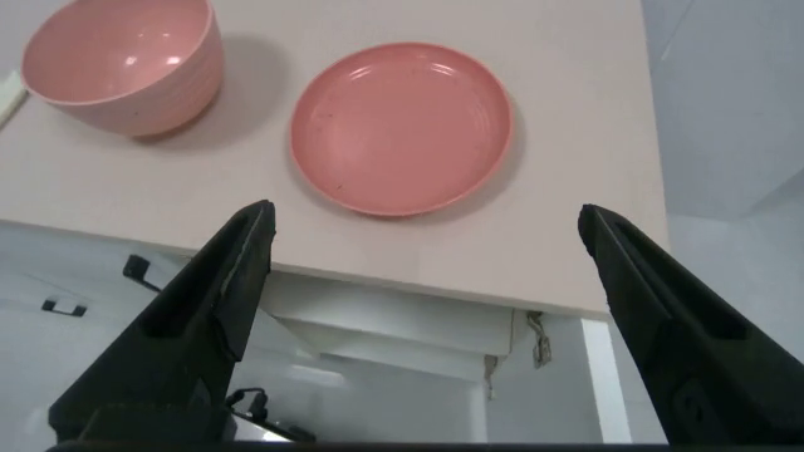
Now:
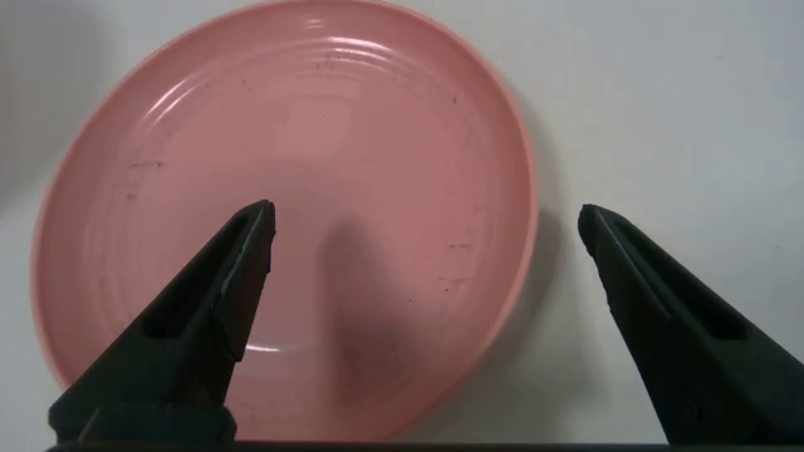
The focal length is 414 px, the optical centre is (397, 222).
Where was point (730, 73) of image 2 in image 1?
[607, 80]
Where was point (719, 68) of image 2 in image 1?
[602, 78]
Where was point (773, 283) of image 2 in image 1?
[618, 167]
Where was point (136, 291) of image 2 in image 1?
[311, 170]
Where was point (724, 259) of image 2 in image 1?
[598, 157]
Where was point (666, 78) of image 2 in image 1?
[577, 81]
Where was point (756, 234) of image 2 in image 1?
[613, 148]
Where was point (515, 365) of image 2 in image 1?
[502, 200]
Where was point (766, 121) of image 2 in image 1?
[622, 101]
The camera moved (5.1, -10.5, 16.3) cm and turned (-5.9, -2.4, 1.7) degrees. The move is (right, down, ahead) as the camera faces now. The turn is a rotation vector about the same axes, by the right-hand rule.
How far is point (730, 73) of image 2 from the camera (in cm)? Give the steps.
Same point in image 1: (607, 80)
Lens distortion: small
With the camera's turn undone = (607, 80) rotated by (5.9, 2.4, -1.7) degrees = (634, 19)
Parallax in x = 634 - 730 = -96 px
Pixels from centre = 634 - 397 = 237 px
Depth = (focal length * move right - pixels from centre * move ahead) / parallax = (414 * 5.1 - 237 * 16.3) / (-96) = (2111.4 - 3863.1) / (-96) = -1751.7 / (-96) = 18.2 cm
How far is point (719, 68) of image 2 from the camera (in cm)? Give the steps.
Same point in image 1: (602, 78)
Lens distortion: small
With the camera's turn undone = (602, 78) rotated by (5.9, 2.4, -1.7) degrees = (628, 17)
Parallax in x = 628 - 719 = -91 px
Pixels from centre = 628 - 397 = 231 px
Depth = (focal length * move right - pixels from centre * move ahead) / parallax = (414 * 5.1 - 231 * 16.3) / (-91) = (2111.4 - 3765.3) / (-91) = -1653.9 / (-91) = 18.2 cm
